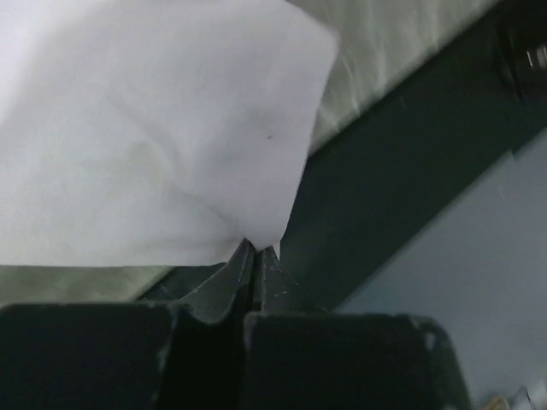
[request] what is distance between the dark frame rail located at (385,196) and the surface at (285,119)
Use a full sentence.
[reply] The distance from the dark frame rail located at (385,196) to the surface at (285,119) is 10.4 centimetres.
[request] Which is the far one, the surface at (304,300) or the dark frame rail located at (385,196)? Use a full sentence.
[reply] From the camera's viewpoint, the farther of the surface at (304,300) and the dark frame rail located at (385,196) is the dark frame rail located at (385,196).
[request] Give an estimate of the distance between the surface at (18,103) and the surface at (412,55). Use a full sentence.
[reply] The surface at (18,103) and the surface at (412,55) sit about 23.6 centimetres from each other.
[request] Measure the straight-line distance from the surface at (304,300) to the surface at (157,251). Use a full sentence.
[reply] The surface at (157,251) lies at a distance from the surface at (304,300) of about 14.2 centimetres.
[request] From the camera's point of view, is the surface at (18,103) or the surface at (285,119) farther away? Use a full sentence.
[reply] Checking the surface at (285,119) against the surface at (18,103), the farther from the camera turns out to be the surface at (285,119).
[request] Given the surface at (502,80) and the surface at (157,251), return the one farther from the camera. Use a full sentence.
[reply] In this photo, of the surface at (502,80) and the surface at (157,251), the more distant one is the surface at (502,80).
